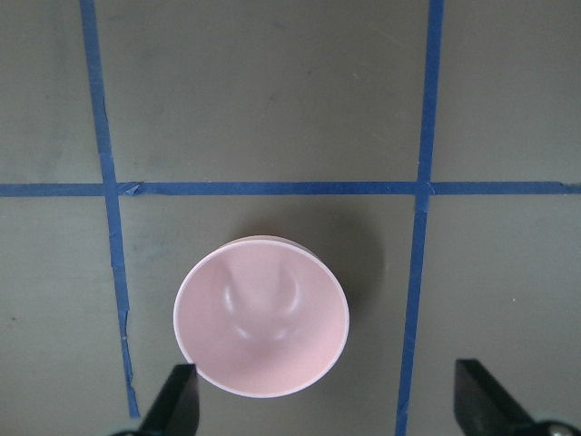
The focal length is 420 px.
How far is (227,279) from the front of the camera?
0.331 meters

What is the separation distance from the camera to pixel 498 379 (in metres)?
0.362

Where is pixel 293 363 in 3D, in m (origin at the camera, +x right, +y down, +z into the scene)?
(0.002, 0.110, 0.322)

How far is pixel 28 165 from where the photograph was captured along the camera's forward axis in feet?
1.011

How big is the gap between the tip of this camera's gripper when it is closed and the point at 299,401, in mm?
232

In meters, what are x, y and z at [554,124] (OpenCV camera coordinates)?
(0.190, -0.068, 0.303)

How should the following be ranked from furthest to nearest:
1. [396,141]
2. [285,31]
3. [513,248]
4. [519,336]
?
1. [519,336]
2. [513,248]
3. [396,141]
4. [285,31]

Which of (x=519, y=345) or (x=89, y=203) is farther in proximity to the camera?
(x=519, y=345)

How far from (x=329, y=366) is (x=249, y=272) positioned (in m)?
0.092

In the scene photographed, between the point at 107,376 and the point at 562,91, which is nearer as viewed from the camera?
the point at 562,91

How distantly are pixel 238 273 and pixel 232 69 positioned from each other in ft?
0.497

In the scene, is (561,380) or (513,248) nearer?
(513,248)

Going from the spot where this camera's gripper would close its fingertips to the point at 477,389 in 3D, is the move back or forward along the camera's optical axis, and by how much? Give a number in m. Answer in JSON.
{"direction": "back", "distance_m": 0.033}

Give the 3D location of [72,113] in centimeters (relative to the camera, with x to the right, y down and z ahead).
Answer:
(-15.6, -7.5, 29.8)

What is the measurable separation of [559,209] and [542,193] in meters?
0.020

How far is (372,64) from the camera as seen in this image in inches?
11.46

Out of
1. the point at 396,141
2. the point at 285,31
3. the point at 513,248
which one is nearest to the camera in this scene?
the point at 285,31

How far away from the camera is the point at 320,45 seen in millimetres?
288

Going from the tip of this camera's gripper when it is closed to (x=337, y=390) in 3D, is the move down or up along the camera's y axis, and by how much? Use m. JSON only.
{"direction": "down", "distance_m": 0.090}

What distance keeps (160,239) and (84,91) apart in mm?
118

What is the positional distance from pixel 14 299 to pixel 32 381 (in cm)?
7.7

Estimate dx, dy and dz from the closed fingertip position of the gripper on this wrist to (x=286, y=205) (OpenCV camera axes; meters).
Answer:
(-0.016, -0.068, 0.158)

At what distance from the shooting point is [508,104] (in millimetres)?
299

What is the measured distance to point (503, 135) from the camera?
12.00 inches

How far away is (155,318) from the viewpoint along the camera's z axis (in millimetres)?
344

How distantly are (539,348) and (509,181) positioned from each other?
15.0 cm

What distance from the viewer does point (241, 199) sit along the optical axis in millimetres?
317
